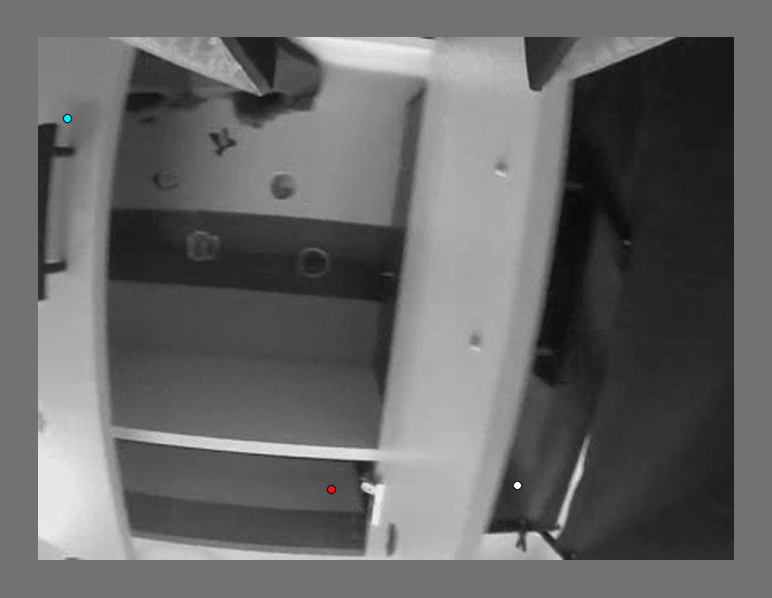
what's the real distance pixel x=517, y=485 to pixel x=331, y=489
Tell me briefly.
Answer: About 56.7 cm apart.
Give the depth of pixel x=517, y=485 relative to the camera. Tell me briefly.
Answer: Around 101.4 cm.
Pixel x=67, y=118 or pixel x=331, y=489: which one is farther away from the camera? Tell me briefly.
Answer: Pixel x=331, y=489 is farther.
